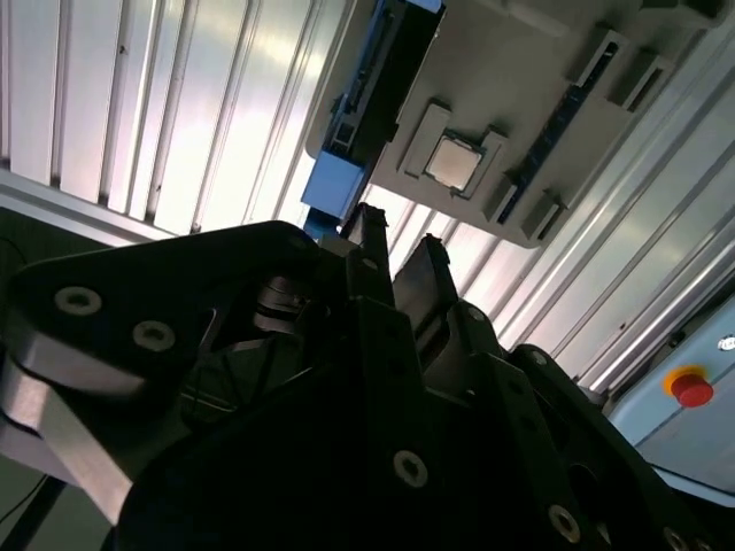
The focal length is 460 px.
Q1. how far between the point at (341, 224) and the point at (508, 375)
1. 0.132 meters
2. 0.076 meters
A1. 1.

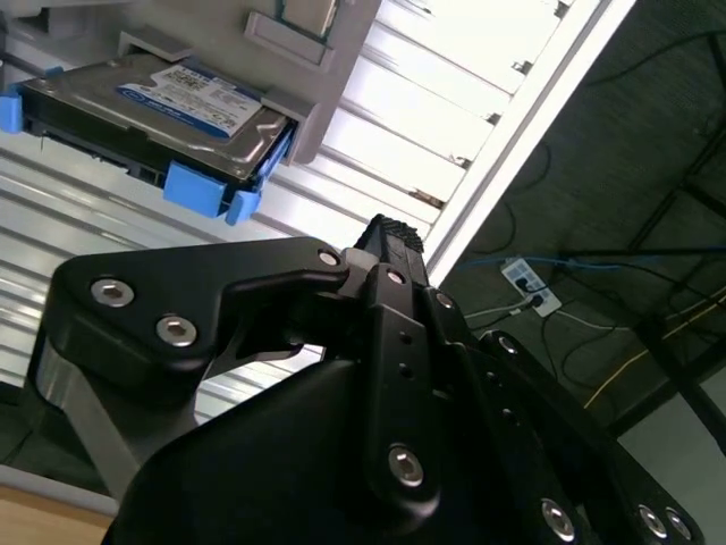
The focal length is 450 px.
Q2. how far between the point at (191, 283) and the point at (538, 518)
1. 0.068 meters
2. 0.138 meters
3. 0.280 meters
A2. 1.

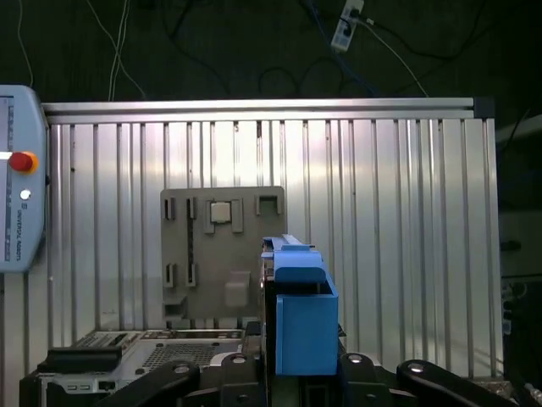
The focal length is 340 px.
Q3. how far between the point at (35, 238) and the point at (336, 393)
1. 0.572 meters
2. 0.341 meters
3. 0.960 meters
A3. 1.

